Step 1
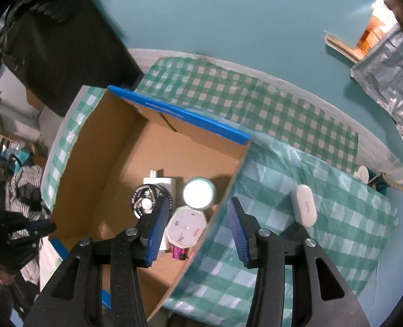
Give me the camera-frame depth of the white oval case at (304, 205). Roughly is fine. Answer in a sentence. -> From where the picture was taken, the white oval case at (304, 205) is about 215 mm away.
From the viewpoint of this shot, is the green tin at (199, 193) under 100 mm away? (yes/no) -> no
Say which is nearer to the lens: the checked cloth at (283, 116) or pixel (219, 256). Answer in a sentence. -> Of the checked cloth at (283, 116) and pixel (219, 256), the lower depth value goes to pixel (219, 256).
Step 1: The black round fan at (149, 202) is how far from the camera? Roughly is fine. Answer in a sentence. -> The depth of the black round fan at (149, 202) is 217 mm.
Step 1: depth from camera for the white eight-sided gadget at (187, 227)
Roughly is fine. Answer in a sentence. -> The white eight-sided gadget at (187, 227) is at a depth of 230 mm.
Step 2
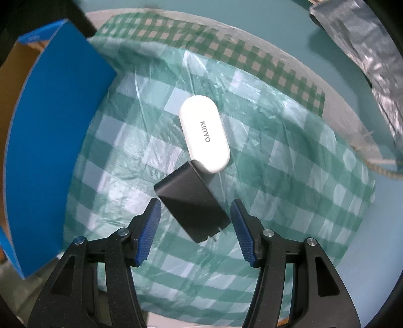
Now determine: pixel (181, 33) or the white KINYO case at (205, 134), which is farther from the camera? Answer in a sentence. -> As for pixel (181, 33) and the white KINYO case at (205, 134), the farther away is pixel (181, 33).
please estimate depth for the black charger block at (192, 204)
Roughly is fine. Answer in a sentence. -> The distance from the camera to the black charger block at (192, 204) is 121 mm.
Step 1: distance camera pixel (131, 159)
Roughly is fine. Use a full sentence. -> The distance between the camera and pixel (131, 159) comes out to 296 mm.
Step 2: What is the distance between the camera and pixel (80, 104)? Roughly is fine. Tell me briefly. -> The depth of pixel (80, 104) is 127 mm.
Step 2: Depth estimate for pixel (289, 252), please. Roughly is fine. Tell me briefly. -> Pixel (289, 252) lies at roughly 62 mm from the camera.
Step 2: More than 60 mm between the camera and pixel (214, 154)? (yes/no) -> yes
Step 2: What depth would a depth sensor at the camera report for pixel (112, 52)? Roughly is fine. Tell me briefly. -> The picture puts pixel (112, 52) at a depth of 154 mm.
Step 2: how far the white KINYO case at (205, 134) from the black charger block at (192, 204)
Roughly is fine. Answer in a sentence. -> The real-world distance between the white KINYO case at (205, 134) and the black charger block at (192, 204) is approximately 60 mm.
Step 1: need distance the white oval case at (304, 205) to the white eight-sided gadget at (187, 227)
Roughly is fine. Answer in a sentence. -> The real-world distance between the white oval case at (304, 205) and the white eight-sided gadget at (187, 227) is approximately 188 mm.
